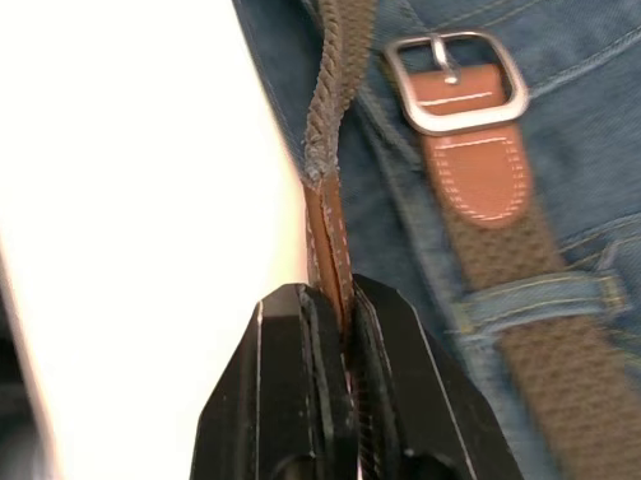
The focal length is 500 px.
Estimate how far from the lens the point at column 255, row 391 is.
Roughly 0.062 metres.
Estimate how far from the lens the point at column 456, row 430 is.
Roughly 0.060 metres.
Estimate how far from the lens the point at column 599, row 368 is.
Roughly 0.121 metres.
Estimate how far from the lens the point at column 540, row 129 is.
Roughly 0.149 metres.
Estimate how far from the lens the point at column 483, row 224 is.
Roughly 0.130 metres.
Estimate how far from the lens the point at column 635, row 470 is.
Roughly 0.114 metres.
